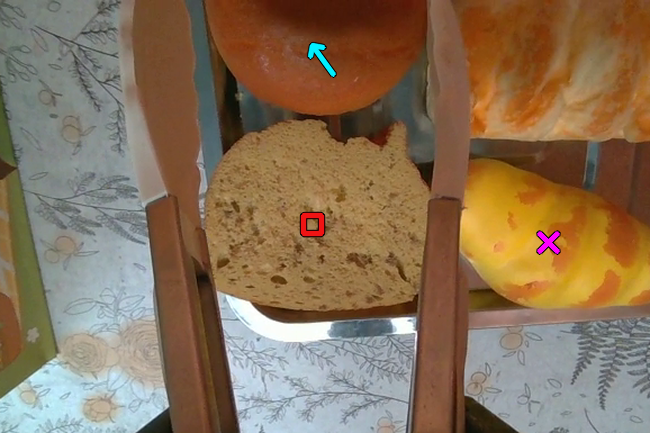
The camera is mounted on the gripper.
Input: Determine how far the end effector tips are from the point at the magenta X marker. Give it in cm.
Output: 15.0
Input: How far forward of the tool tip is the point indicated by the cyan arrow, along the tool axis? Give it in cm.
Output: 11.4
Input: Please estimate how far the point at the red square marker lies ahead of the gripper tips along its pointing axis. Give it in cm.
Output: 12.4
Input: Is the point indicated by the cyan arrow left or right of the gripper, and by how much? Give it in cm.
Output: left 0.3
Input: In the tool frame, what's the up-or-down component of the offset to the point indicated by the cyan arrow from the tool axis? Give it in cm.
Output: up 7.5
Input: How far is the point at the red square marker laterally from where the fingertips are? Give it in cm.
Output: left 0.3
